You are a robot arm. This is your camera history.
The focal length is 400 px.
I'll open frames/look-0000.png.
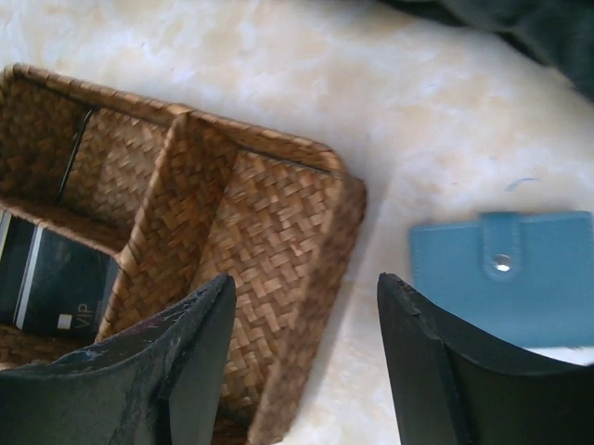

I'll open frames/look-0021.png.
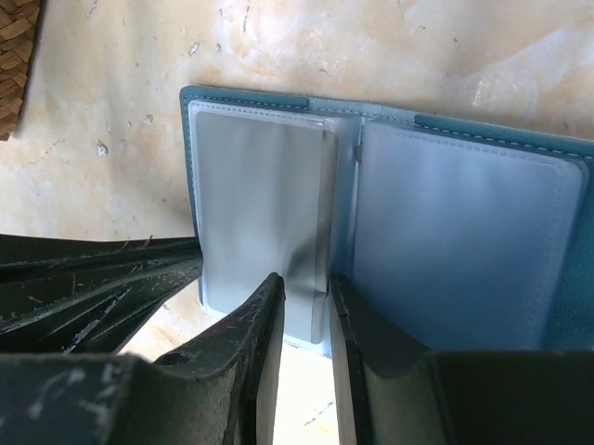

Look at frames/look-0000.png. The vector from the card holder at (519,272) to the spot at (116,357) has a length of 0.22 m.
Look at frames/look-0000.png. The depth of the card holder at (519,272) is 0.22 m.
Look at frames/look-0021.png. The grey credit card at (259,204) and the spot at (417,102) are 0.07 m apart.
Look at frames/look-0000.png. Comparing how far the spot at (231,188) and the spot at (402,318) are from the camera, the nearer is the spot at (402,318).
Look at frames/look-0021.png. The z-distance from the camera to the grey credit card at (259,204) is 0.15 m.
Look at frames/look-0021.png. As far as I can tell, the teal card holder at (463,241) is 0.11 m from the camera.
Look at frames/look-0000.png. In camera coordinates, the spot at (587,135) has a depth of 0.24 m.
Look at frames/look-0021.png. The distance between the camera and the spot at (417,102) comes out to 0.12 m.
